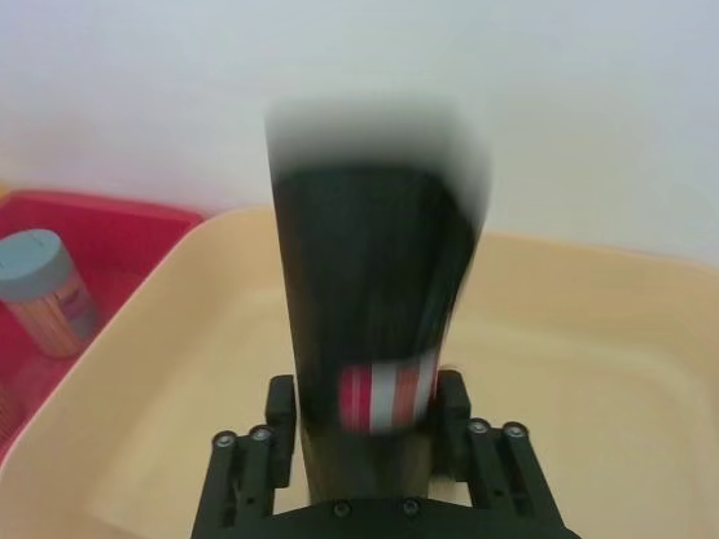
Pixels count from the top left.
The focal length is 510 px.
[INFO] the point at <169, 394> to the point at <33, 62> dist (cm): 24.3
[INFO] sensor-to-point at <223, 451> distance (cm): 13.9
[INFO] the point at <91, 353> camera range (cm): 26.4
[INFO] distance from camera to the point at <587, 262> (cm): 32.1
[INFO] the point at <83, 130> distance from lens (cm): 36.6
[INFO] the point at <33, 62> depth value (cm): 34.0
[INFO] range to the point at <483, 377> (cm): 34.2
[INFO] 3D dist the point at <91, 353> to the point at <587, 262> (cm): 29.3
